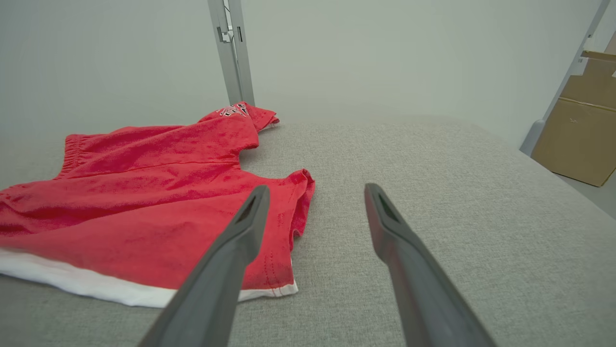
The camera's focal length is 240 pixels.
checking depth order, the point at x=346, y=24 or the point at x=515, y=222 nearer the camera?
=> The point at x=515, y=222.
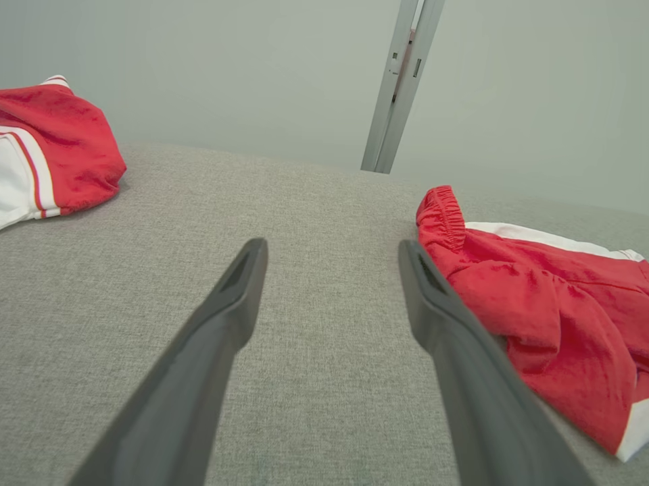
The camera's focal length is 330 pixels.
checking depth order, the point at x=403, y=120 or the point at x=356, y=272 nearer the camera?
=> The point at x=356, y=272.
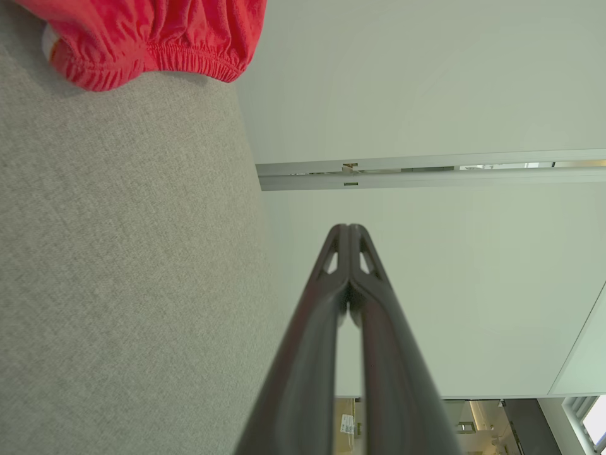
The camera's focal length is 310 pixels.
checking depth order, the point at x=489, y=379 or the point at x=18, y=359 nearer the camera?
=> The point at x=18, y=359.
